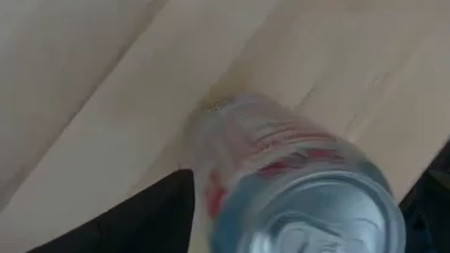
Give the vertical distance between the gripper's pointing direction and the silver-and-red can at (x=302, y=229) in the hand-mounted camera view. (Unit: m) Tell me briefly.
Should be 0.016 meters down.
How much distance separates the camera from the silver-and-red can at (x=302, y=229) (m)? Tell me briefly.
0.121 meters, roughly.
